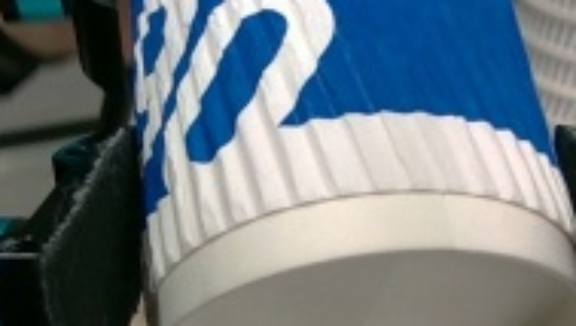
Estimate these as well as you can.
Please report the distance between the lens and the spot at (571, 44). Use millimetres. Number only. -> 232
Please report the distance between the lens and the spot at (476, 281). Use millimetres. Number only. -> 83
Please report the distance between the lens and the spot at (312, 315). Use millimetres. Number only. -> 84
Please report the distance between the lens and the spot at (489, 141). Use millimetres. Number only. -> 84
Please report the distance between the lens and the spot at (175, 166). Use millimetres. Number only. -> 87
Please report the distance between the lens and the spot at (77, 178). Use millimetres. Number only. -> 89
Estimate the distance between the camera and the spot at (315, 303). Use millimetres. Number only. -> 82
